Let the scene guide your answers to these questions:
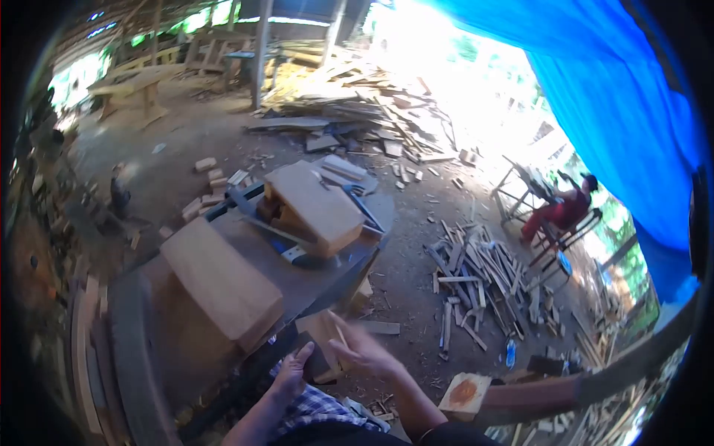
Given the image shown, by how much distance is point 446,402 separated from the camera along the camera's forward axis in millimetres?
942

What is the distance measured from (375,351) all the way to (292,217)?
0.426 m

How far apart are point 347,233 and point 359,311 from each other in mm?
715

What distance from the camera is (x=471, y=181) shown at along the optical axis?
2736 mm

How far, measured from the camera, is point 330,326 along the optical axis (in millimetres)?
421

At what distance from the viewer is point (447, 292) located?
59.04 inches

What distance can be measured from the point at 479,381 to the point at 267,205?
4.413 ft

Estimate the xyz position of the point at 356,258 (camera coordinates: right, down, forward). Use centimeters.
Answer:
(-0.4, 10.3, 68.6)

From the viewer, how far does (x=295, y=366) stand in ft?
1.124

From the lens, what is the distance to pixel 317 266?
621mm

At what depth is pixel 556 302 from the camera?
6.271 feet

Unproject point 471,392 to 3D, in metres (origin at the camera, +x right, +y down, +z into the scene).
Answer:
(0.622, 0.919, 0.875)

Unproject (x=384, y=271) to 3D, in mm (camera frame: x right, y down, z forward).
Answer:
(181, 315, 1477)

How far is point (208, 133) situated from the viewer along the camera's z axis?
1.927 meters

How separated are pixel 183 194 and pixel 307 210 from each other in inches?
52.90

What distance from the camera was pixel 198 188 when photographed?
4.577 ft
